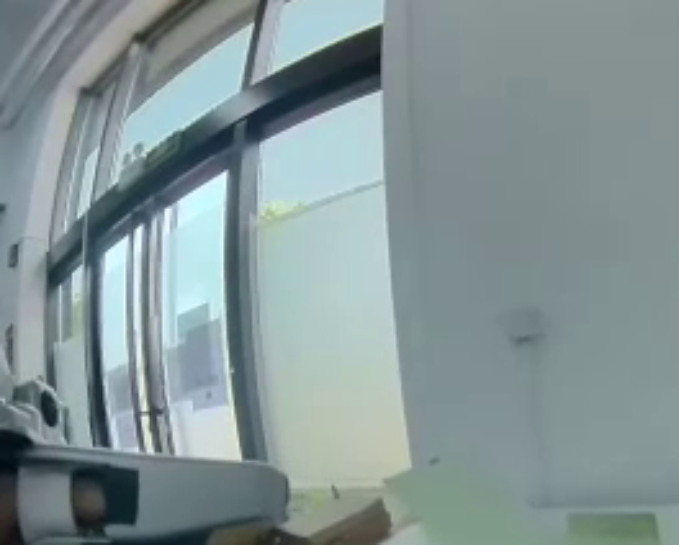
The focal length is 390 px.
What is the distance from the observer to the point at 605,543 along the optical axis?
442mm

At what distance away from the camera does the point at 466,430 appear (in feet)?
3.121

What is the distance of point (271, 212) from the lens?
211.1 centimetres

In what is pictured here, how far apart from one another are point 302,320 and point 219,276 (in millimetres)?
597

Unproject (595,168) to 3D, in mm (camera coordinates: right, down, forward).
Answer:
(643, -332, 942)

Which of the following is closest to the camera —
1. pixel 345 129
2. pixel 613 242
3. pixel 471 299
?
pixel 613 242

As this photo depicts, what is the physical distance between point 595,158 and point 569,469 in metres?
0.862

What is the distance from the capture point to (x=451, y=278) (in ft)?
3.589

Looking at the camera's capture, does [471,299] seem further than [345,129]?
No

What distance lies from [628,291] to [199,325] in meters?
2.013

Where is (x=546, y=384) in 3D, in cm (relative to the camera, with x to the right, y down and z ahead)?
(50.9, 26.2, 85.9)

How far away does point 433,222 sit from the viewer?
1176mm

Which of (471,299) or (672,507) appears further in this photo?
(471,299)

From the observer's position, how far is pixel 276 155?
2219 mm

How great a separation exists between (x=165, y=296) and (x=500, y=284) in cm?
203.3

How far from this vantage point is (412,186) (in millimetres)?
1232

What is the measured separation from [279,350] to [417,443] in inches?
38.96

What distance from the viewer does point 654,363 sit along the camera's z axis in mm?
709

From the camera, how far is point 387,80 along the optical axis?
1.425 meters

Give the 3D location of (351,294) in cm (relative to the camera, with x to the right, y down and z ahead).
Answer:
(4.5, 8.8, 168.1)

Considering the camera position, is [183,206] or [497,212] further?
[183,206]

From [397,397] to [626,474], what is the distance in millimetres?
904

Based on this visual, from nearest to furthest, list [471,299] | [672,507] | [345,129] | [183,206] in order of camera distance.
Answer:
[672,507] < [471,299] < [345,129] < [183,206]
